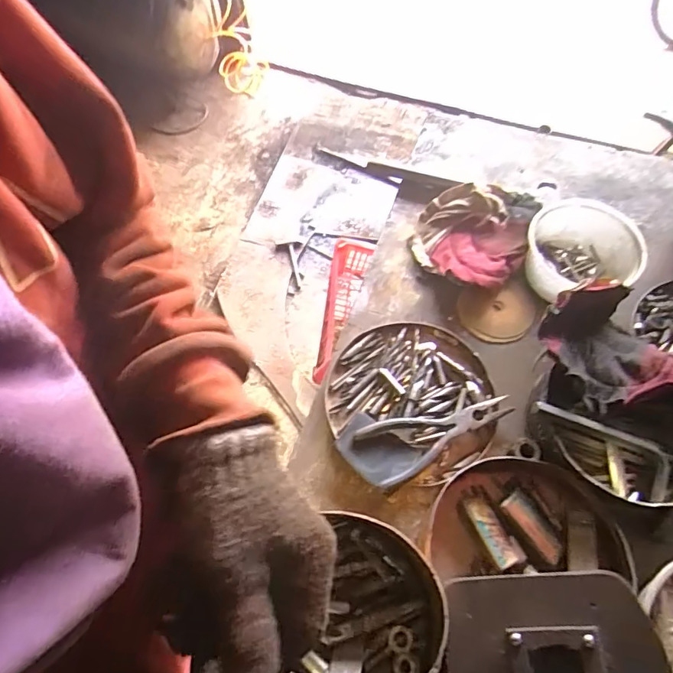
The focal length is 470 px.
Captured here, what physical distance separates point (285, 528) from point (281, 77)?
1.879 meters

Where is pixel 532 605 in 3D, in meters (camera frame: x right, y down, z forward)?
(0.174, 0.239, 0.416)

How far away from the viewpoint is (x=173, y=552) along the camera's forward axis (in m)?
0.320

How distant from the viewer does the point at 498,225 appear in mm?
659

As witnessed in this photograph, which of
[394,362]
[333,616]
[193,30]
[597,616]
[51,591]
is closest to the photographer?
[51,591]

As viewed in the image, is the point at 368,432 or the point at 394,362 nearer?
the point at 368,432

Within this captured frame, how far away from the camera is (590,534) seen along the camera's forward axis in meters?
0.481

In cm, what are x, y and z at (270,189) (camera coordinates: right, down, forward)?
(-21.8, -48.5, 154.3)

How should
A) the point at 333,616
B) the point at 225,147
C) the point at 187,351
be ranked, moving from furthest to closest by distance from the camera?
1. the point at 225,147
2. the point at 333,616
3. the point at 187,351

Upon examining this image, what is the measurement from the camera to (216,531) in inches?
9.56

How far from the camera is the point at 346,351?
603mm

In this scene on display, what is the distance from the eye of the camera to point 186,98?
174.9cm

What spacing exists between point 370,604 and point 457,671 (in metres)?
0.093

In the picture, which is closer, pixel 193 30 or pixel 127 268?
pixel 127 268

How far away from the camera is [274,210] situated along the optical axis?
152.2 cm

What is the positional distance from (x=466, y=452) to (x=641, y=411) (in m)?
0.202

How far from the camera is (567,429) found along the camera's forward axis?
0.531 meters

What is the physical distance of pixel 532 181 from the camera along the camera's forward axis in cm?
71.0

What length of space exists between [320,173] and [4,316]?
1527 millimetres

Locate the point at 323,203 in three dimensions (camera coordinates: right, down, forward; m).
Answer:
(-0.041, -0.434, 1.524)

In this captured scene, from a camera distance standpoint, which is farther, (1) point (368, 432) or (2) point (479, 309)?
(2) point (479, 309)

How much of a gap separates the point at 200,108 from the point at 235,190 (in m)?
0.420

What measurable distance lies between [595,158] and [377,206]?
32.82 inches
